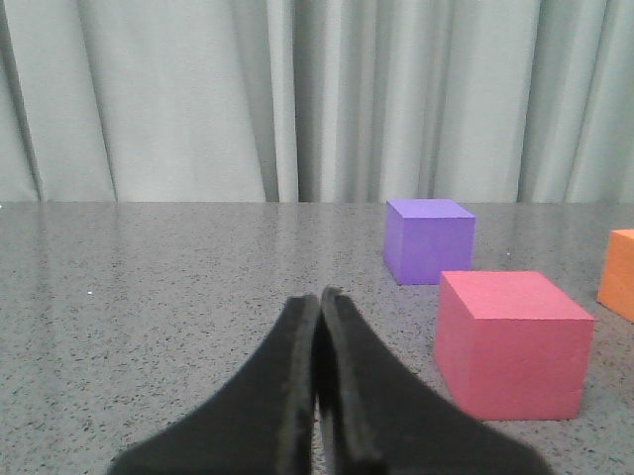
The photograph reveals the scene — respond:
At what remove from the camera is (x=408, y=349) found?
0.313m

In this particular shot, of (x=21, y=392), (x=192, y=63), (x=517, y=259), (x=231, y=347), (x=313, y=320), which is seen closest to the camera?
(x=313, y=320)

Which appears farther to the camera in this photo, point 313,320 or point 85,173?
point 85,173

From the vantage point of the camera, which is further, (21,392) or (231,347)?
(231,347)

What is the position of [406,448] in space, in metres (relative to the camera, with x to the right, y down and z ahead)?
(0.011, 0.028, 0.059)

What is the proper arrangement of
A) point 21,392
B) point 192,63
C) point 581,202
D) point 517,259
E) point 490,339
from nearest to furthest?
point 490,339 → point 21,392 → point 517,259 → point 192,63 → point 581,202

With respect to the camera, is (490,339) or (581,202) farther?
(581,202)

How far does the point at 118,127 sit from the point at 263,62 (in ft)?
0.672

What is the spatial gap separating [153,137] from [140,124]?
22 millimetres

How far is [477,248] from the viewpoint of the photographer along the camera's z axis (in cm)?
50.1

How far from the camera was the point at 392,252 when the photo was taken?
43.1 centimetres

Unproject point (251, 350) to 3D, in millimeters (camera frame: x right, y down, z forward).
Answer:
(-42, 86, 310)

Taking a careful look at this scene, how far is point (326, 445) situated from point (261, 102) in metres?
0.586

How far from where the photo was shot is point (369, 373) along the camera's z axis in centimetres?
8.0

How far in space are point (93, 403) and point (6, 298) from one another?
0.170m

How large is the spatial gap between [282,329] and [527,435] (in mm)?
200

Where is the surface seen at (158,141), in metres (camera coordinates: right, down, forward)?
(-0.208, -0.097, 0.638)

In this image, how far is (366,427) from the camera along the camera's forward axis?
0.064 m

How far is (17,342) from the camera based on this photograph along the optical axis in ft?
1.036

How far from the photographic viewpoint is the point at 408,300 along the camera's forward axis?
0.383 meters

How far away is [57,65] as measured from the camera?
585mm

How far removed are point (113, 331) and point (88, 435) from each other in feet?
0.334

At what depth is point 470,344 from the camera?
245mm
